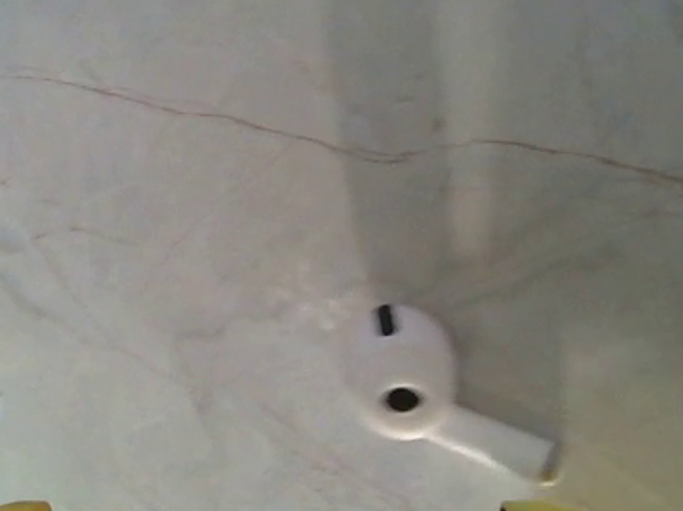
**camera to the point at <639, 140> distance pls**
3.4 inches

**How far into the scene is the point at <351, 243>, counting from the camera?**
4.2 inches

**How far away from the viewer does the point at <249, 106> sit?**
4.4 inches

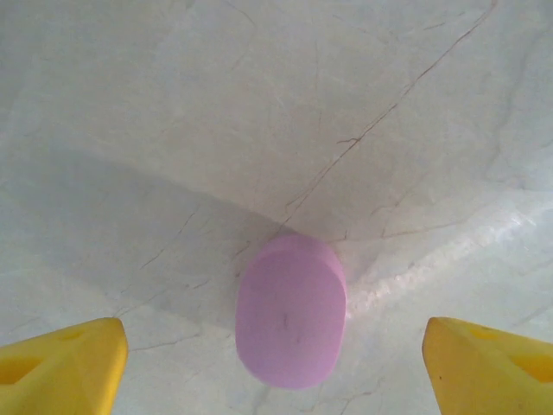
**camera to the point at <467, 351> distance pls**
2.8 inches

**How far into the scene is the point at <375, 357>, counting from the camera?**
5.9 inches

**How far away from the viewer does the point at <475, 216> sit?**
5.0 inches

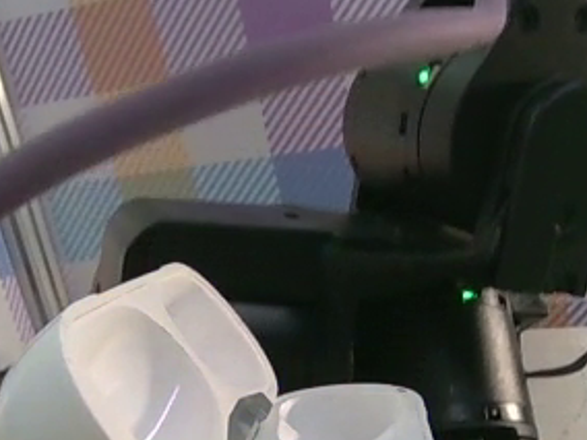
**camera to the point at <360, 104> distance pls**
9.6 inches

**How far into the scene is the point at <89, 77>, counting from the camera?**
33.1 inches

**How far away from the viewer does the point at <319, 155> sit?**
31.1 inches

